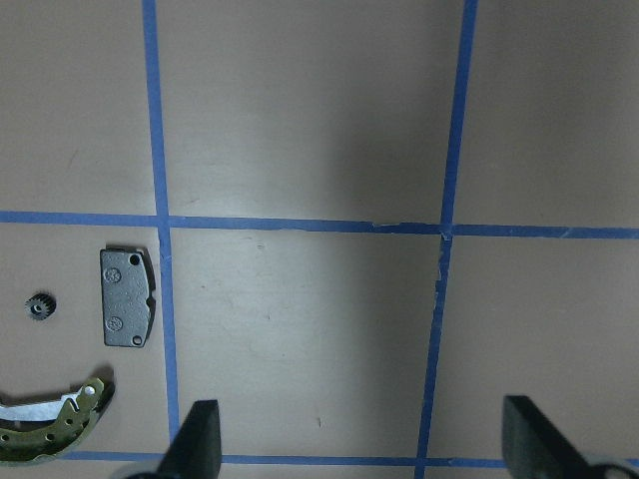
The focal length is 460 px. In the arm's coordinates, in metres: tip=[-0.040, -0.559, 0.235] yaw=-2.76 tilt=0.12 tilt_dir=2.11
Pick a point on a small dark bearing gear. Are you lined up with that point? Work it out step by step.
Small dark bearing gear: pixel (38, 306)
Going straight down, the gripper lands at: (333, 244)
Gap right in the image ≈ -0.258 m
Gap up in the image ≈ -0.049 m
Image right, in the arm's axes = (cos(yaw), sin(yaw)) = (cos(-2.76), sin(-2.76)) = (-0.928, -0.372)
Image up, in the arm's axes = (-sin(yaw), cos(yaw)) = (0.372, -0.928)
Move = gap right × image right + gap up × image up = -0.258 × (-0.928, -0.372) + (-0.049) × (0.372, -0.928) = (0.221, 0.141) m
New position = tip + move = (-0.040, -0.559) + (0.221, 0.141) = (0.181, -0.418) m
Length of the move = √(0.221² + 0.141²) = 0.262 m
Lined up (within 0.02 m)? 0.262 ≥ 0.02, so no
